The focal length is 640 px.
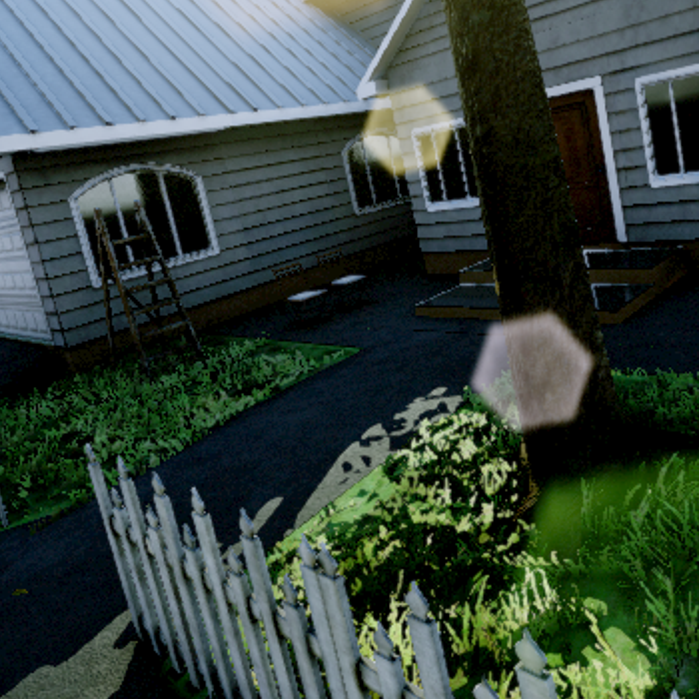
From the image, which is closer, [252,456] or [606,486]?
[606,486]

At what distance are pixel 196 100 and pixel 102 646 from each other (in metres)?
8.43

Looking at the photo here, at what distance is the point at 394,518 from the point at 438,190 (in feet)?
23.4

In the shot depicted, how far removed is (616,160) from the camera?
25.2ft

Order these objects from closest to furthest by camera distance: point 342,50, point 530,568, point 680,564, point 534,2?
point 680,564 < point 530,568 < point 534,2 < point 342,50

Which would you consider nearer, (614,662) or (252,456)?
(614,662)

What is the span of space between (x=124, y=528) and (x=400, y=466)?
1.94 meters

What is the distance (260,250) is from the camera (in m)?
11.5

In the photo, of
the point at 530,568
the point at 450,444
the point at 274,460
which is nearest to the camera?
the point at 530,568

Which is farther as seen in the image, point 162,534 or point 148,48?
point 148,48

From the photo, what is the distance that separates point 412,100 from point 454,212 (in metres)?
1.96

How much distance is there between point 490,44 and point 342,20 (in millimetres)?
12867

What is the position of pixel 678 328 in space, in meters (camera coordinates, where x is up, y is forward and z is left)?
(0.19, 5.88, -3.22)

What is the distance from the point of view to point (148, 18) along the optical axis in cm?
1164

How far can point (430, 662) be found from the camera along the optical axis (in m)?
1.96

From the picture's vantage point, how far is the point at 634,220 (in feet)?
25.6

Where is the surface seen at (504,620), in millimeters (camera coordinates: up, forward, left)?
(-1270, 3268, -771)

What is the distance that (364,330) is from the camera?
8.67 m

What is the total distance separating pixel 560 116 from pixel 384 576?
22.1 ft

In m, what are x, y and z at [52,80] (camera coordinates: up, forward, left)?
(3.95, 9.59, 4.24)

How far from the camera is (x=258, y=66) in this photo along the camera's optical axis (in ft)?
38.3

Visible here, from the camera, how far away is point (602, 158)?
25.7ft

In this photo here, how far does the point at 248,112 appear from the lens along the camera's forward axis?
1057cm
